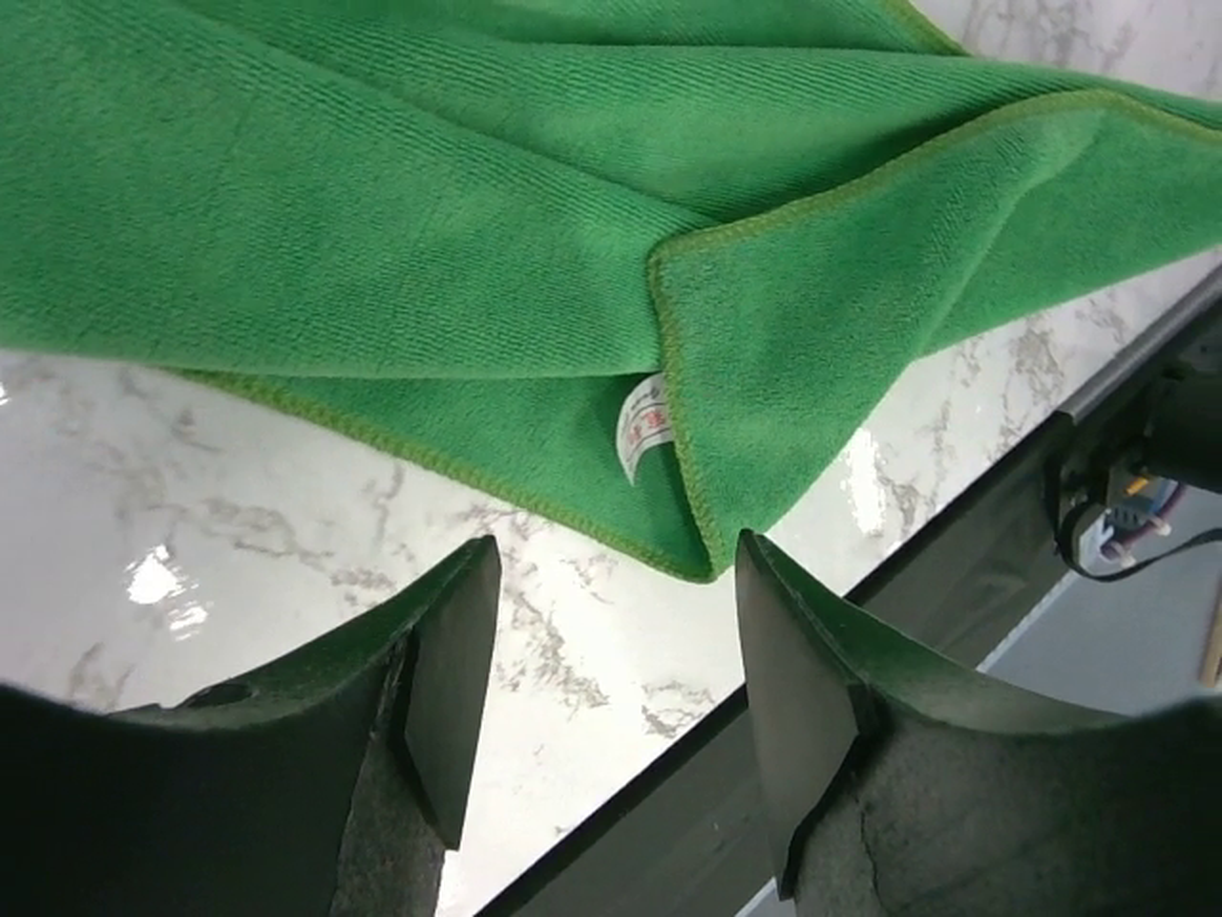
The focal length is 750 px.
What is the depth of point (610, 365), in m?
0.197
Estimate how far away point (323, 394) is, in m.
0.169
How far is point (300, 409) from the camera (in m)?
0.168
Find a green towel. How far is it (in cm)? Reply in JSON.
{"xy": [426, 228], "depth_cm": 16.4}
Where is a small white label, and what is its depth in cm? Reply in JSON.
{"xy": [642, 428], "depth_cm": 21.2}
